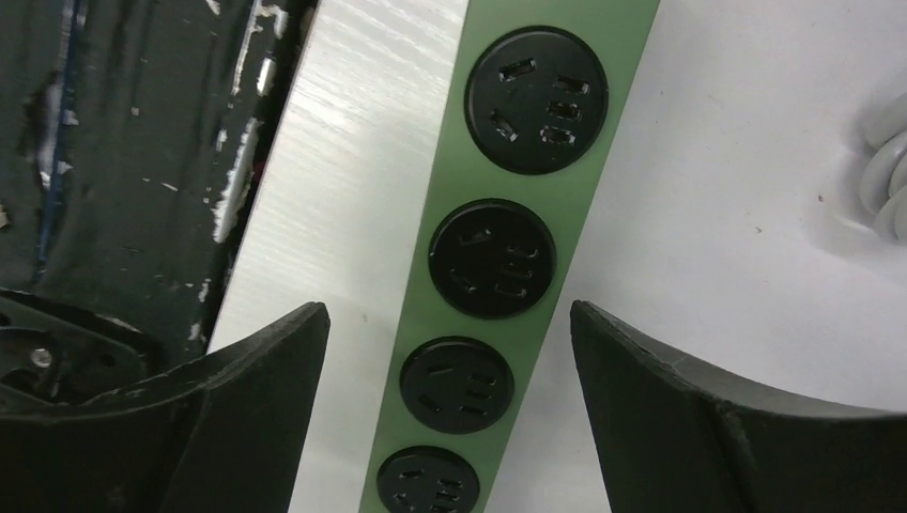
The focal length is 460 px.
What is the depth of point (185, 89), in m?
0.149
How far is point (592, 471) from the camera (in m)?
0.196
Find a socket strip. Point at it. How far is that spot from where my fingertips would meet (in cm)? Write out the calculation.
Where the fingertips would meet: at (446, 310), depth ≈ 15.0 cm
Socket strip: at (609, 21), depth ≈ 11.1 cm
Ahead = object depth − fingertip depth = 11.1 − 15.0 = -3.9 cm
Right of the fingertips ≈ 4.0 cm
Down from the fingertips ≈ -7.4 cm
Straight-line distance = √(ahead² + right² + down²) = √((-3.9)² + 4.0² + (-7.4)²) = 9.3 cm
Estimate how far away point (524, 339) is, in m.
0.144
